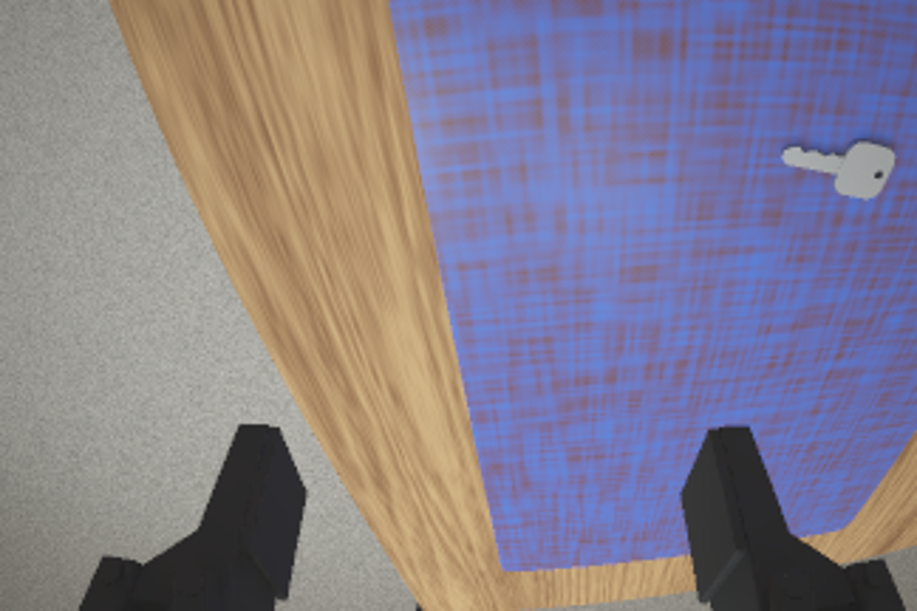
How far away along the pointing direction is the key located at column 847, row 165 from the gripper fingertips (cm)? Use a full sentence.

The remaining forward travel before the fingers are even with the key located at column 847, row 165 is 12.3 cm.

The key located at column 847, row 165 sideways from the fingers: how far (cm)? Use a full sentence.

With respect to the gripper tips, the lateral displacement of the key located at column 847, row 165 is 13.0 cm to the right.

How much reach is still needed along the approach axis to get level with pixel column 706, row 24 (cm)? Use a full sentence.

Counting only the direction the gripper points, pixel column 706, row 24 is ahead of the jaw tips by 12.4 cm.

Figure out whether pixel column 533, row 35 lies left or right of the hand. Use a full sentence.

To bring the tool in line with pixel column 533, row 35, nudge it right.

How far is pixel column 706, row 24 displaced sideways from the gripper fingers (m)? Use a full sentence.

The horizontal offset in the image from the tool tip to pixel column 706, row 24 is 0.065 m to the right.

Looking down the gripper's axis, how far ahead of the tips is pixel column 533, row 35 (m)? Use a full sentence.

Along where the gripper points, the separation between its tips and pixel column 533, row 35 is 0.123 m.

